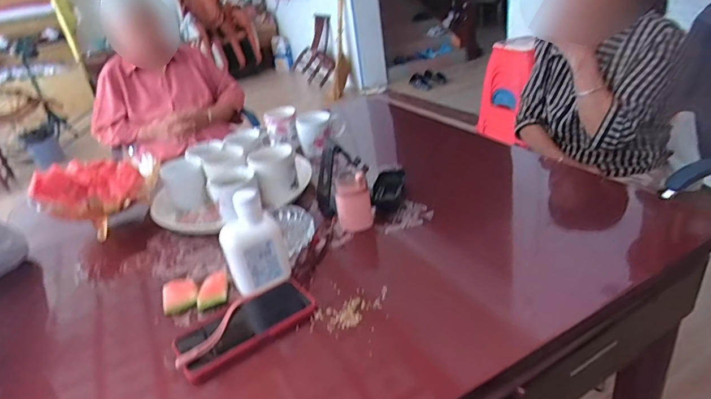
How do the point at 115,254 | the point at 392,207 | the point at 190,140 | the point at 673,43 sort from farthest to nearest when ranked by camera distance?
1. the point at 190,140
2. the point at 673,43
3. the point at 115,254
4. the point at 392,207

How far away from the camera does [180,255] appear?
0.691m

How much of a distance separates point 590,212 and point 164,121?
4.536ft

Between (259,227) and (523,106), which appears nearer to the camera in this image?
(259,227)

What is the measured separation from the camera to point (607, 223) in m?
1.238

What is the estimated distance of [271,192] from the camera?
773 millimetres

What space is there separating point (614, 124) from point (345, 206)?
2.174ft

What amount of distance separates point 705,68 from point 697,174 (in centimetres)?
34.4

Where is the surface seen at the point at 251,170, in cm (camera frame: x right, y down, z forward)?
(-18.2, -5.1, 75.8)

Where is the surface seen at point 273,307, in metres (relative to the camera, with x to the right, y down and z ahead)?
(-0.112, 0.147, 0.589)

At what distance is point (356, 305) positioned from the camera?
0.540 meters

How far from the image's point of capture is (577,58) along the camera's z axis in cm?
96.5

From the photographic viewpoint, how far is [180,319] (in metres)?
0.559

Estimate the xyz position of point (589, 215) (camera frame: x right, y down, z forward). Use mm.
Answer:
(656, 46, 1222)

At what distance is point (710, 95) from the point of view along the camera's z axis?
1152mm

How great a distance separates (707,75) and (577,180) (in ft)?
1.363

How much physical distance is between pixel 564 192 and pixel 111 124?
148.4 centimetres

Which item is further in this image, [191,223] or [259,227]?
[191,223]

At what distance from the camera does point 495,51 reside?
85.58 inches

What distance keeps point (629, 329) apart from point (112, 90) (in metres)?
1.652

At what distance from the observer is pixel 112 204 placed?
0.745m

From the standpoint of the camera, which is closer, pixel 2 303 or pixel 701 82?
pixel 2 303

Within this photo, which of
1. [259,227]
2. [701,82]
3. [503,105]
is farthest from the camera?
[503,105]
